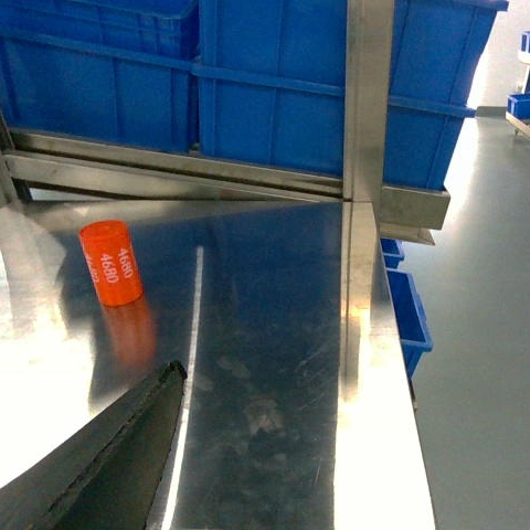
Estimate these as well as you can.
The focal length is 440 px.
Query: What is the separation between the fingertips and the orange capacitor seen at (106,243) in cm? Answer in a sentence.
Result: The straight-line distance between the gripper tips and the orange capacitor seen at (106,243) is 41.5 cm.
